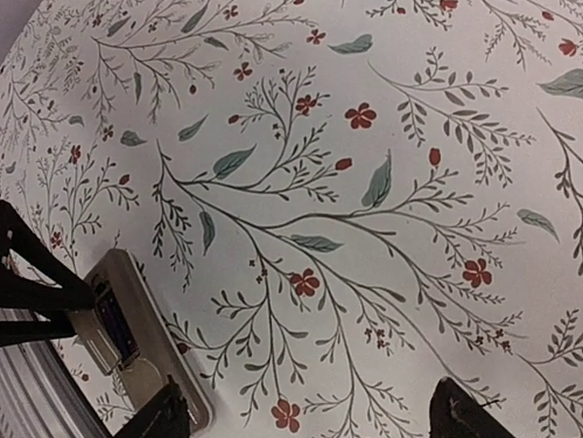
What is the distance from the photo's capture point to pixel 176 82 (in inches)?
11.04

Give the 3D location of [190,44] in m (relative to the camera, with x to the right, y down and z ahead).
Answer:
(-0.080, -0.135, 0.284)

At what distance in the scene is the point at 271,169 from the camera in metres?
0.230

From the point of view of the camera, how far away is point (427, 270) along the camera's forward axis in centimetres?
18.4

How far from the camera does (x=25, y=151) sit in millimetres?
365

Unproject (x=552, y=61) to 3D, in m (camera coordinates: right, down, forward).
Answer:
(0.143, -0.085, 0.174)

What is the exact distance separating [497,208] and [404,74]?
9.1 centimetres

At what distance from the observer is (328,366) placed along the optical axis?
0.194 m

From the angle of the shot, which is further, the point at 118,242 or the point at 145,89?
the point at 145,89

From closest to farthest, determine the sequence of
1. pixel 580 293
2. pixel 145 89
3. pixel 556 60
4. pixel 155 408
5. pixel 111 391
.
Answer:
pixel 155 408 < pixel 580 293 < pixel 556 60 < pixel 111 391 < pixel 145 89

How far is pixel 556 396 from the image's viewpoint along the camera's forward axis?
14.5 centimetres

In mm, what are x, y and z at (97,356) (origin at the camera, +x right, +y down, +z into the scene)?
(-119, 85, 215)

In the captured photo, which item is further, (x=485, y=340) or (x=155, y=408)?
(x=485, y=340)

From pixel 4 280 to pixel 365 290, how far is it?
7.03 inches

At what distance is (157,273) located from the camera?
0.250m

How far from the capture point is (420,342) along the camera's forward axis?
0.178 m

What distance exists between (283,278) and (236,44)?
0.167 m

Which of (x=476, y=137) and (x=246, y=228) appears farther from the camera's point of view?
(x=246, y=228)

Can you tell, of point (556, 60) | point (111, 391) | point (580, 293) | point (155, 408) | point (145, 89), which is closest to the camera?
point (155, 408)

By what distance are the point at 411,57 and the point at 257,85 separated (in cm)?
10.0

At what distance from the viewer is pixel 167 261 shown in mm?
249

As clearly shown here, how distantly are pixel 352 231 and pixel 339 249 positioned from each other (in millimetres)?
11

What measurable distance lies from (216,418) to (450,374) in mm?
135
